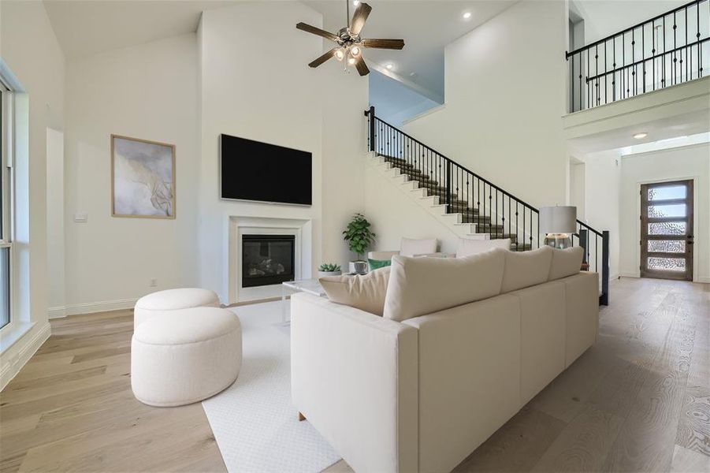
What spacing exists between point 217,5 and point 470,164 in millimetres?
4995

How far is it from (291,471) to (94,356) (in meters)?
2.23

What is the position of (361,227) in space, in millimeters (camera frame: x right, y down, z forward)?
(123, -176, 5875)

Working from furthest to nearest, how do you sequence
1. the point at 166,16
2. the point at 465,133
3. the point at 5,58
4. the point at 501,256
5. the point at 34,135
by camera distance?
the point at 465,133 > the point at 166,16 > the point at 34,135 > the point at 5,58 > the point at 501,256

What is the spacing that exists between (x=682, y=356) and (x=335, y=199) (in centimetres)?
490

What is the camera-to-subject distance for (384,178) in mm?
5984

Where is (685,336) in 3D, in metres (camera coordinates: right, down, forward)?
(3.28, 0.99, 2.99)

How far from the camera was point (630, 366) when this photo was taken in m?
2.36

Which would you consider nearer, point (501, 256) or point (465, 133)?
point (501, 256)

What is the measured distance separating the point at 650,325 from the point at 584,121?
9.98ft

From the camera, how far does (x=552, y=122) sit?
4992mm

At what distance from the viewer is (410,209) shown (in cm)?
561

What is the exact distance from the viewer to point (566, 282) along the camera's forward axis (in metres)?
2.20

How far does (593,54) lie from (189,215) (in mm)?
7929

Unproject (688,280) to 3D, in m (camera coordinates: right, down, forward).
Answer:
(7.36, 0.97, 6.66)

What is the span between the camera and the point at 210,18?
4199 millimetres

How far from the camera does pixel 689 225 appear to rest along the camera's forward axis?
6691 millimetres

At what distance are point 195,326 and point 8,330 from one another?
1.87m

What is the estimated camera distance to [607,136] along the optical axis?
464cm

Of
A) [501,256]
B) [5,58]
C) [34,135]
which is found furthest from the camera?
[34,135]

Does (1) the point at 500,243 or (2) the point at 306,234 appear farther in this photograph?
(2) the point at 306,234

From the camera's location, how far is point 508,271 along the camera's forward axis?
1690 millimetres

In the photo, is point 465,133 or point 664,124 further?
point 465,133
